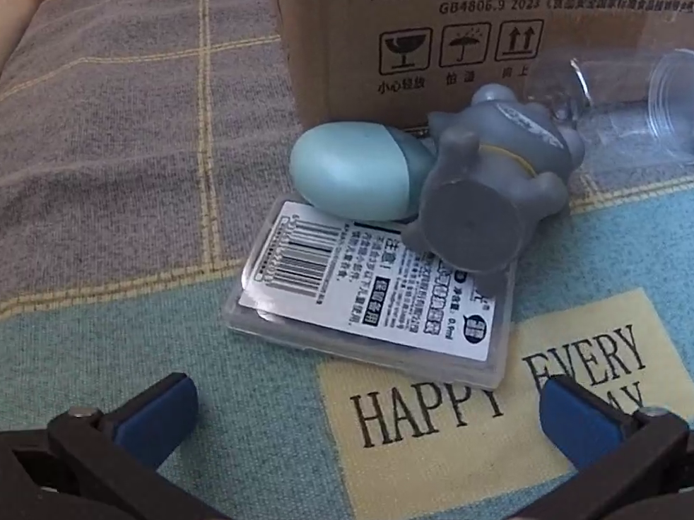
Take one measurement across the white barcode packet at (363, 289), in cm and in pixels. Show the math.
Physical span ≈ 8.5 cm
Edges: (247, 261), (508, 324)
Span in pixels = √((508 − 247)² + (324 − 261)²) = 268 px
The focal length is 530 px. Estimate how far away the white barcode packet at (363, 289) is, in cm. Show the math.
Distance from the camera = focal length × physical span / span in pixels = 530 × 8.5 / 268 = 16.8 cm
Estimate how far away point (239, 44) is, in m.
0.269
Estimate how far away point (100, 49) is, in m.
0.258
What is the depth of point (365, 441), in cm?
14.4
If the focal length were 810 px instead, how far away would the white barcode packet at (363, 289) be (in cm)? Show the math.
Distance from the camera = focal length × physical span / span in pixels = 810 × 8.5 / 268 = 25.7 cm
